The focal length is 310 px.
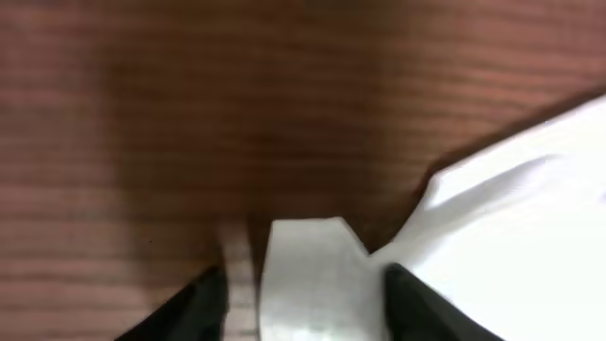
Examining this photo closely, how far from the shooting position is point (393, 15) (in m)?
0.088

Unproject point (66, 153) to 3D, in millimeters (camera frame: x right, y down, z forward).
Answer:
(-65, -5, 84)

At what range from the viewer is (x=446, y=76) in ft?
0.312

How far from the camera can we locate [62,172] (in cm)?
8.5

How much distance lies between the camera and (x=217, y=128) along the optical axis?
0.289 ft

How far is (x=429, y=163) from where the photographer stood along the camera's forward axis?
0.101 meters

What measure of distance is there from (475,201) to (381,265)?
37 mm

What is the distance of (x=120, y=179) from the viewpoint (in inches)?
3.43

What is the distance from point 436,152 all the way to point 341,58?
0.142 ft

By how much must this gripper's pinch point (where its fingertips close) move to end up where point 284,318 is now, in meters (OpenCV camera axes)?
(-0.006, 0.013, 0.001)

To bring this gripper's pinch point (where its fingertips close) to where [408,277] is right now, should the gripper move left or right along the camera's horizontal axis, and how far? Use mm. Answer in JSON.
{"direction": "right", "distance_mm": 28}

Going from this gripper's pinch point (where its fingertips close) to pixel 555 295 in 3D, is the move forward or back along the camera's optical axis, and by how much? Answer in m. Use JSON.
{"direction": "forward", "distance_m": 0.018}

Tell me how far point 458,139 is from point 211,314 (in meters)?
0.091

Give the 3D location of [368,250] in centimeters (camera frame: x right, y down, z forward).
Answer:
(2.2, 2.7, 10.5)

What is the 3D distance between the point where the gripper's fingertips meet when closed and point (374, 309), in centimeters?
2.5

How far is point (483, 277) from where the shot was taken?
10.5 cm

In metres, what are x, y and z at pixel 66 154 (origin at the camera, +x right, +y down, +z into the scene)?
(-0.066, -0.004, 0.084)

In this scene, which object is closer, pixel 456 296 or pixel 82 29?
pixel 82 29

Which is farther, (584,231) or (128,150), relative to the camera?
(584,231)

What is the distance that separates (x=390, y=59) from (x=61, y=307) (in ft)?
0.410

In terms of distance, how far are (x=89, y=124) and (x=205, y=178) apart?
34 millimetres

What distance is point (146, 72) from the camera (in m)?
0.082

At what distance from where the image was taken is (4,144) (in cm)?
8.1

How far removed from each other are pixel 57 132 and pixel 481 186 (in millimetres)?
127

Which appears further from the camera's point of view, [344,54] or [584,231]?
[584,231]
